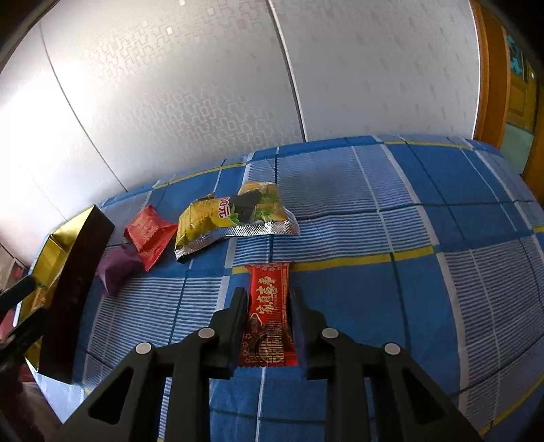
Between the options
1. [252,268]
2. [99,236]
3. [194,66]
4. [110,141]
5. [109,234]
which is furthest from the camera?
[110,141]

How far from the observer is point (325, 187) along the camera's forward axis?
0.201 meters

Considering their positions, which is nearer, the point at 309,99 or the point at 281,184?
the point at 281,184

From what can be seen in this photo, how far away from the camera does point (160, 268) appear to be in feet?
0.630

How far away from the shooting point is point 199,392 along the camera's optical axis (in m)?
0.046

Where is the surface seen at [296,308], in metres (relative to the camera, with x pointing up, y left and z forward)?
(-0.035, -0.014, 0.095)

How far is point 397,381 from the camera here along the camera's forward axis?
0.046 meters

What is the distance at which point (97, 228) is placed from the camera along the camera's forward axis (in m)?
0.244

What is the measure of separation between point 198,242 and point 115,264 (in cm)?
10.5

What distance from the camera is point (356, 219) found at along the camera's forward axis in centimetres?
16.7

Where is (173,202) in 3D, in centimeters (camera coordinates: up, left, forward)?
(4.5, 12.8, 26.1)

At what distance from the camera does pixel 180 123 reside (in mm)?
284

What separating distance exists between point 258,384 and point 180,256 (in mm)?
131

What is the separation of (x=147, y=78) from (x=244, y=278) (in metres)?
0.327

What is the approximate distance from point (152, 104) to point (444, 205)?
41.3 cm

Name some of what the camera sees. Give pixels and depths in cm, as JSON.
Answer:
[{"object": "blue checked cloth", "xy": [425, 272], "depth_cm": 12.0}, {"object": "long red snack bar", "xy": [269, 299], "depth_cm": 11.0}]

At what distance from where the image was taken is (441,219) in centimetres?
13.9

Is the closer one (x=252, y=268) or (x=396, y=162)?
(x=252, y=268)
